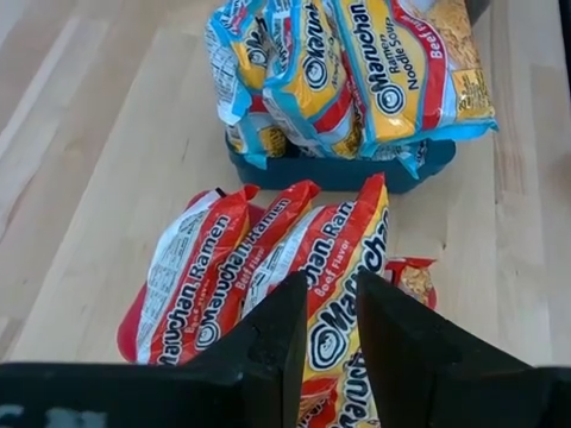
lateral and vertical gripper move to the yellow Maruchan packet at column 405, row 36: Right by 7 centimeters; up by 9 centimeters.
